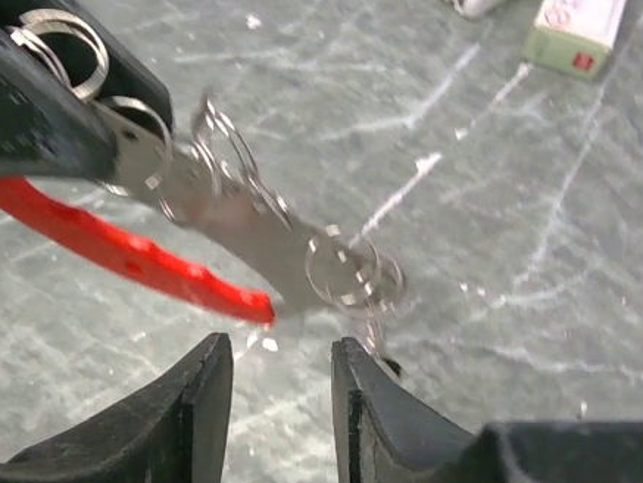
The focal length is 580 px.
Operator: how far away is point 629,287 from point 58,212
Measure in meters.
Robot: around 0.328 meters
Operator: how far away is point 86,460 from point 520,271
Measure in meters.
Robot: around 0.326 meters
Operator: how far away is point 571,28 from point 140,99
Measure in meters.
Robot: around 0.361 meters
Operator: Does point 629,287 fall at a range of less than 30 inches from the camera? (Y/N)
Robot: Y
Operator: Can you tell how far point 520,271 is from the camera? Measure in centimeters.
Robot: around 35.8 centimeters
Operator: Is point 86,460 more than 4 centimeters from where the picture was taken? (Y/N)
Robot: Y
